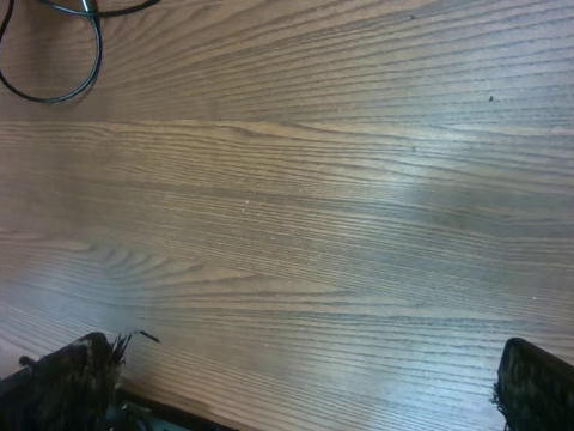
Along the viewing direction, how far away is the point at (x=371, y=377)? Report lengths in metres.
0.393 metres
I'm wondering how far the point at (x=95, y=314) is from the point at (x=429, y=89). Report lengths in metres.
0.520 metres
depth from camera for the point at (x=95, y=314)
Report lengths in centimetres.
56.1 centimetres
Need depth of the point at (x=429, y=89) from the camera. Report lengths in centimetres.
32.7 centimetres
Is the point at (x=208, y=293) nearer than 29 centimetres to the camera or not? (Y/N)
N
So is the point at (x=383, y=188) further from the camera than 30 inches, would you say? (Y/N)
N
